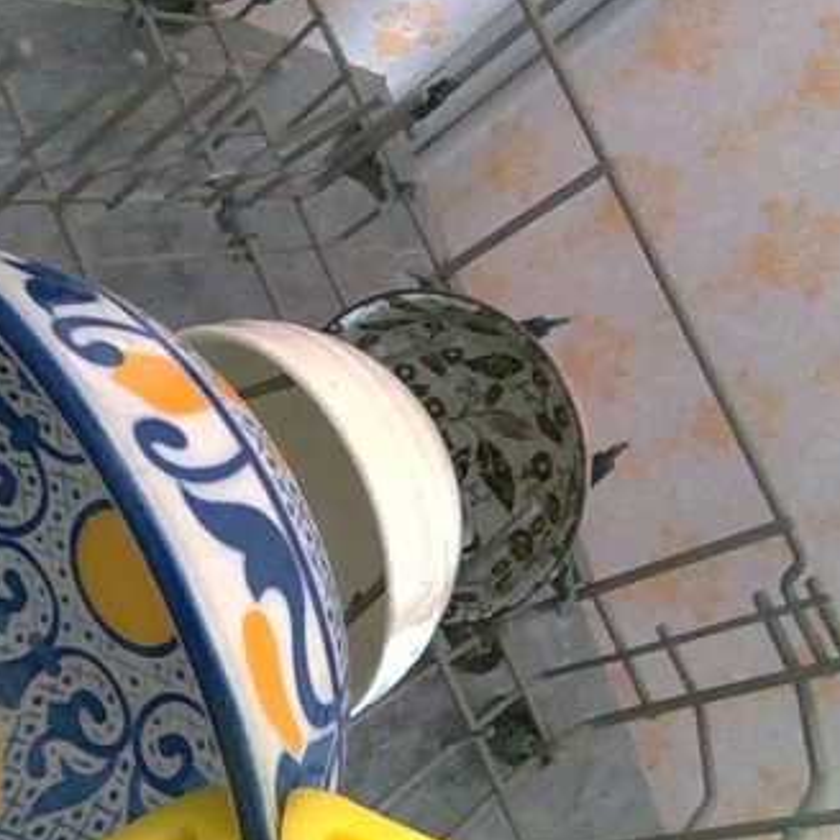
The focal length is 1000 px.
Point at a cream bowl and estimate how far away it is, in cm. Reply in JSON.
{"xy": [321, 464], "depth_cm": 25.1}
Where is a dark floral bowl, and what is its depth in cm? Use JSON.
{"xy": [485, 444], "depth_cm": 38.2}
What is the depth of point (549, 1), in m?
0.597
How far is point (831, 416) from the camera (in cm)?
52.1
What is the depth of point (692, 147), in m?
0.569
